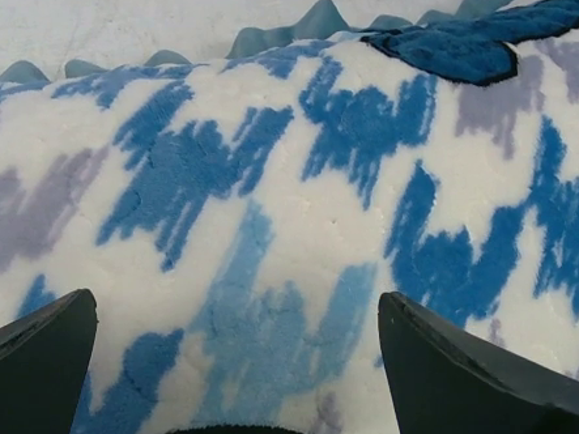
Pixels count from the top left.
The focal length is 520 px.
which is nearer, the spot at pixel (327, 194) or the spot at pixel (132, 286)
spot at pixel (132, 286)
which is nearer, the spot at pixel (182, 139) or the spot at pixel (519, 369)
spot at pixel (519, 369)
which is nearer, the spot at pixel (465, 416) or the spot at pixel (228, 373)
spot at pixel (465, 416)
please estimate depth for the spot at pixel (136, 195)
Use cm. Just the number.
18.6
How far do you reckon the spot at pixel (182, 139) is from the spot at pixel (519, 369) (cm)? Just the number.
14.7
